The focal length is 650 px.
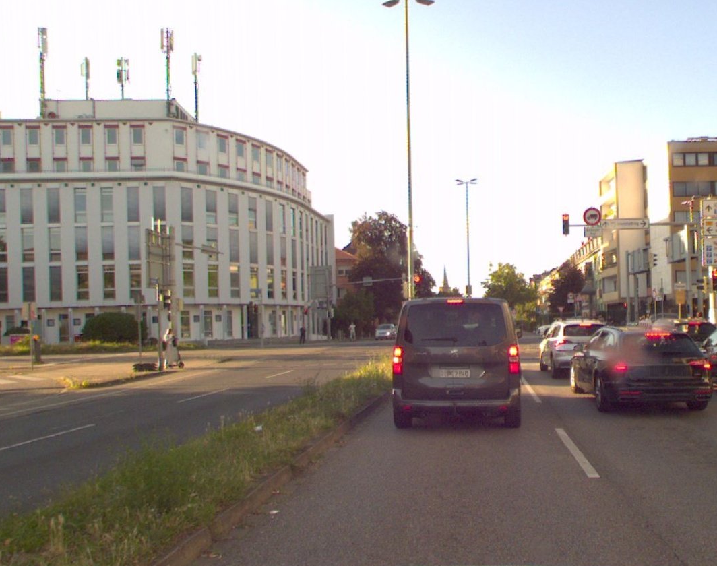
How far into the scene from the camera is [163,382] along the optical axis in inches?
836

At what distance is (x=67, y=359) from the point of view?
40.4 metres

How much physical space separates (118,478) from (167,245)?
28363 mm

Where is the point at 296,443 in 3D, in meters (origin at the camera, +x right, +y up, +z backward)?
(-0.63, -1.80, -7.48)

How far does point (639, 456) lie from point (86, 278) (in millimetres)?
71931

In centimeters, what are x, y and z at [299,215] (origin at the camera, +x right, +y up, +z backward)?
(-606, 766, -7894)

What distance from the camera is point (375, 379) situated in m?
14.3

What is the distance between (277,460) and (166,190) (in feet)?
203

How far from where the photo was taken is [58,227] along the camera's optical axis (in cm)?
6612

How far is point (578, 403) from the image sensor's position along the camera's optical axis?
11552mm

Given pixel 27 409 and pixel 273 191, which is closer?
pixel 27 409

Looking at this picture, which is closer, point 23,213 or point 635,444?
point 635,444

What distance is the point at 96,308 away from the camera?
65.5 metres

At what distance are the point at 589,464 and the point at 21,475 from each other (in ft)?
20.0

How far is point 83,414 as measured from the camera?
1337 cm

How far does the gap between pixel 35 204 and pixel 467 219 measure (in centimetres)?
3993

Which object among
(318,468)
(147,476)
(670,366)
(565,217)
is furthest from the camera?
(565,217)

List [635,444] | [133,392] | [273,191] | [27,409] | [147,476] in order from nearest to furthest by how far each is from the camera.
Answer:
[147,476] → [635,444] → [27,409] → [133,392] → [273,191]

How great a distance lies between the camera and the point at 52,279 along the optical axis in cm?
6581

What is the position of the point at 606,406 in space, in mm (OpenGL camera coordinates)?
(4147, -2014, -10199)

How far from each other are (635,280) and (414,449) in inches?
2021

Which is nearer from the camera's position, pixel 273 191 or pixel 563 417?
pixel 563 417

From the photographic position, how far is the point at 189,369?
2720 centimetres
